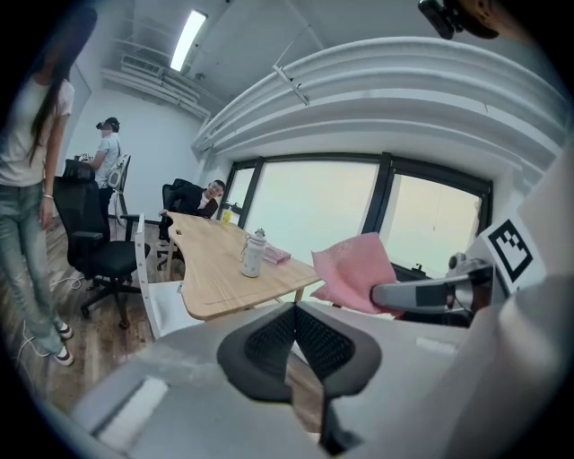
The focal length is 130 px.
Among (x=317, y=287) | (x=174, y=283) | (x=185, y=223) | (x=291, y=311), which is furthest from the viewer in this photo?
(x=317, y=287)

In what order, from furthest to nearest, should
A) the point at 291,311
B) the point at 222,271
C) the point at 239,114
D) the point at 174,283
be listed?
1. the point at 239,114
2. the point at 174,283
3. the point at 222,271
4. the point at 291,311

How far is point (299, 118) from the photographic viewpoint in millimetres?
1115

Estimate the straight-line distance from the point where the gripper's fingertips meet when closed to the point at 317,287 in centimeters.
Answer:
119.5

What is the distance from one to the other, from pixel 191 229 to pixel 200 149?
9.722ft

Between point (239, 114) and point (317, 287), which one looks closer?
point (317, 287)

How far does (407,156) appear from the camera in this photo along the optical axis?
78.3 cm

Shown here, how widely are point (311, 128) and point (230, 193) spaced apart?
1988mm

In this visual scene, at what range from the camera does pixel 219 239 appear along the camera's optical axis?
33.01 inches

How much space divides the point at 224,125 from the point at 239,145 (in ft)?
1.284

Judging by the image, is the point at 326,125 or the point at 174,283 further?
the point at 326,125

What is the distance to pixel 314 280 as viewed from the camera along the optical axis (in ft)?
2.243

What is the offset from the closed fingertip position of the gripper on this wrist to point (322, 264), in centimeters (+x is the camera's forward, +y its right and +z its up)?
(5.7, 3.3, 1.3)

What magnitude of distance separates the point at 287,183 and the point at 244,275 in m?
1.359

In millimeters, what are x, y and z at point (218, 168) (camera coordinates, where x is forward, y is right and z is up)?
(2270, -1369, 1212)

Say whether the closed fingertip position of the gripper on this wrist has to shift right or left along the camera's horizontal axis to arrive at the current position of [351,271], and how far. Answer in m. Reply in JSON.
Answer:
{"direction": "right", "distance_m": 0.066}

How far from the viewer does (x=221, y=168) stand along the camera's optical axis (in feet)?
7.548

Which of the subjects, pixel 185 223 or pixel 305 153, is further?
pixel 305 153

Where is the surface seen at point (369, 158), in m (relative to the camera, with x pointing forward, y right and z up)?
(0.999, 0.692, 0.650)

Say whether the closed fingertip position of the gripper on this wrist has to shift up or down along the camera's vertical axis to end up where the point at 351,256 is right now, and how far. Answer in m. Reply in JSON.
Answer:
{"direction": "up", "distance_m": 0.023}

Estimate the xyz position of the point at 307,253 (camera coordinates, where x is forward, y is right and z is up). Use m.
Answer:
(1.342, 0.173, -0.213)

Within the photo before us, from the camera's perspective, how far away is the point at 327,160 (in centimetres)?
128.5

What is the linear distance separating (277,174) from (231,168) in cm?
130.3

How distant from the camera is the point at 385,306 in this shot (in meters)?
0.119

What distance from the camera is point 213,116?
2.206 meters

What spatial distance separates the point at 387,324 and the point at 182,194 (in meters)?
1.872

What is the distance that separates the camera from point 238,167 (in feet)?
7.601
